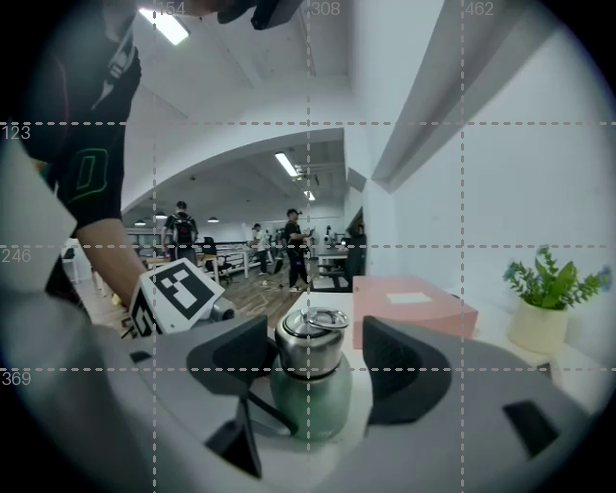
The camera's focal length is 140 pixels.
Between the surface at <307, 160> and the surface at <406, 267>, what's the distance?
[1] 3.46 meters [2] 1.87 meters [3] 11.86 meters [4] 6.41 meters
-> 1
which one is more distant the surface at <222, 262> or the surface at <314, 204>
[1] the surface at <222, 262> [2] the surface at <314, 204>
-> 2
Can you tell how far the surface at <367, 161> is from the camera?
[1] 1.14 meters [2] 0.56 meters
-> 1
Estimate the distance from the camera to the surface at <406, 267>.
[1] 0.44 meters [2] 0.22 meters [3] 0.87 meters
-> 3
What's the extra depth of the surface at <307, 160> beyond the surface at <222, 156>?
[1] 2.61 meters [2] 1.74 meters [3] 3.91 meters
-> 2
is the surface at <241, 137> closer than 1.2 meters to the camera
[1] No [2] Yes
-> 1
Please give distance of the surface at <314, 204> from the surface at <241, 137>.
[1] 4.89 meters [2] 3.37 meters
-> 2
